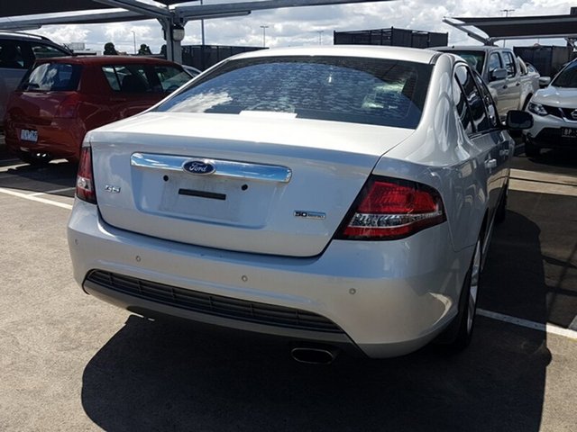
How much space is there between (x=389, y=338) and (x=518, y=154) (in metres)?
9.28

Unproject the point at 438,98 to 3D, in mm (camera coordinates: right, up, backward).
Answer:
(728, 571, -2926)

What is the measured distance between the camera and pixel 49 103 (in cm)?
771

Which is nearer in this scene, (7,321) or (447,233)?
(447,233)

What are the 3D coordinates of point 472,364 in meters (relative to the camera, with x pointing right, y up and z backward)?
(0.95, -0.77, -3.12)

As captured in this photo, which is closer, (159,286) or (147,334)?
(159,286)

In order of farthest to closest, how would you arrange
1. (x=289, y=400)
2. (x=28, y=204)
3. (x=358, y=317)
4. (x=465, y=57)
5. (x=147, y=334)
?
(x=465, y=57) > (x=28, y=204) > (x=147, y=334) > (x=289, y=400) > (x=358, y=317)

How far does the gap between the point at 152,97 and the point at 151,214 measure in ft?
21.0

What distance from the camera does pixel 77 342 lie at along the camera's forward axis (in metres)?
3.27

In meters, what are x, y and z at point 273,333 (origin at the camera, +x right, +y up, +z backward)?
(-0.06, -0.46, -2.37)

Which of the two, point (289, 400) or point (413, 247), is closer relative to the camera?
point (413, 247)

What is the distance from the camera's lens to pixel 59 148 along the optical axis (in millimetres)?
7727

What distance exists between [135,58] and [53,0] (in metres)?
10.6

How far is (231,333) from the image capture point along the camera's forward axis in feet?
8.07

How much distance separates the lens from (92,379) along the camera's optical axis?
2902 millimetres

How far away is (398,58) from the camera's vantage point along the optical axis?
3.31m

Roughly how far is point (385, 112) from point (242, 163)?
2.70ft

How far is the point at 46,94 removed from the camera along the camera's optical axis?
25.6ft

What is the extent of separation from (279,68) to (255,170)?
1.15 metres

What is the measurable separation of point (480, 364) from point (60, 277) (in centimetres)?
283

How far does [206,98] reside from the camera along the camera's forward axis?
326 cm

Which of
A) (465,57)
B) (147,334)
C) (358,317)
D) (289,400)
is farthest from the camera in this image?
(465,57)

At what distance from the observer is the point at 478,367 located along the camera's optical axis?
3082 millimetres
